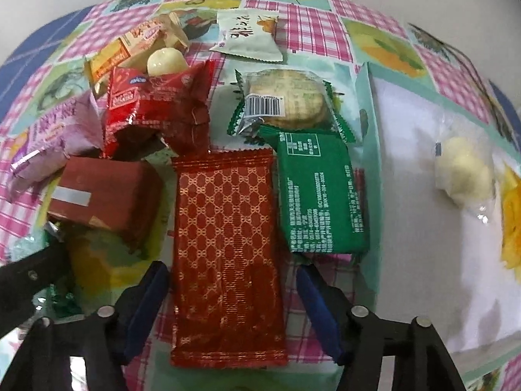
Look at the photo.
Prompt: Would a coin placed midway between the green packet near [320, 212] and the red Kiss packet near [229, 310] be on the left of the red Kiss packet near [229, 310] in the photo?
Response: No

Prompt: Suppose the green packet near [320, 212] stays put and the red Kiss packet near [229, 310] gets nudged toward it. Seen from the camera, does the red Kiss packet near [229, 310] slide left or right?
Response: Right

